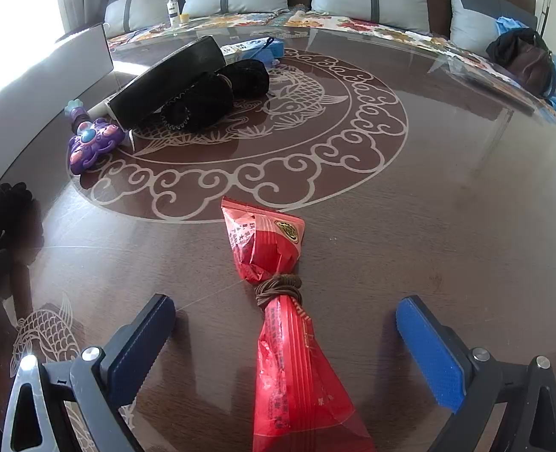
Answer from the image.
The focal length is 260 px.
nearest to cam (the red snack packet located at column 288, row 338|the point at column 294, row 247) = The red snack packet located at column 288, row 338
nearest to cam (the point at column 425, row 278|the point at column 308, row 153) = The point at column 425, row 278
nearest to cam (the point at column 445, row 271|the point at column 361, row 160) = The point at column 445, row 271
estimated depth of the point at column 88, row 332 = 10.2 cm
